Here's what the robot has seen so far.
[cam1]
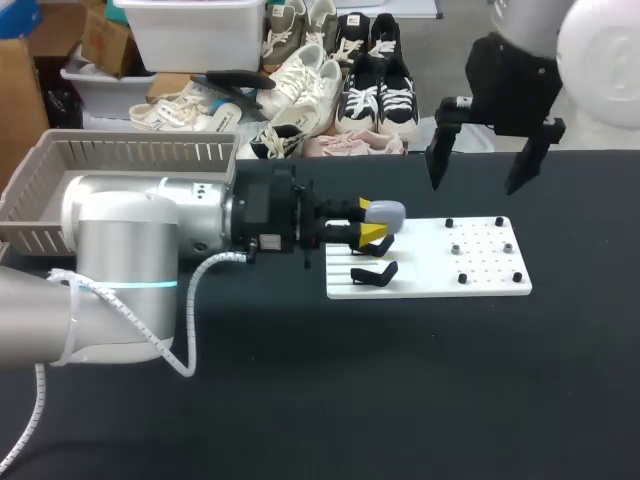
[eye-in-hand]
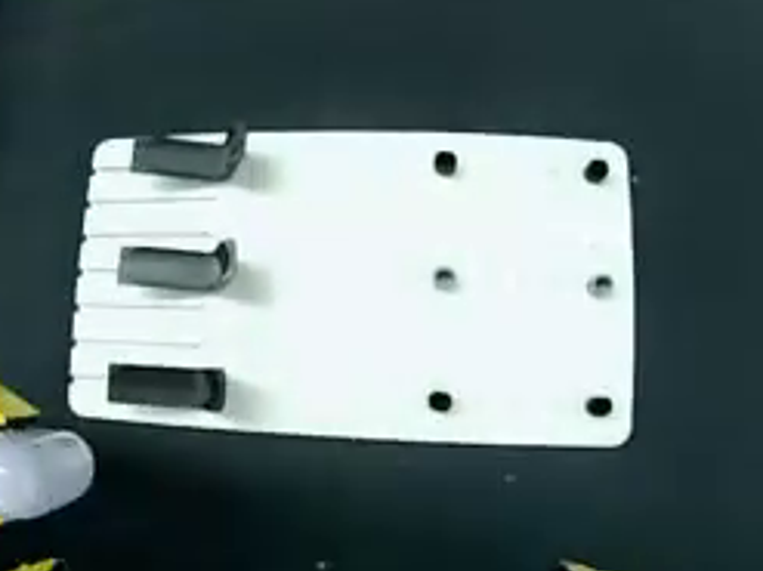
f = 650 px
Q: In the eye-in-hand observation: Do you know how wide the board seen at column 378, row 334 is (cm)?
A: 16.1
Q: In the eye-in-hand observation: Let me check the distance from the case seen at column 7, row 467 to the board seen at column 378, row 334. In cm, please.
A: 20.4
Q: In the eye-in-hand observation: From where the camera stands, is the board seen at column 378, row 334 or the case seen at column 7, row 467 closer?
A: case
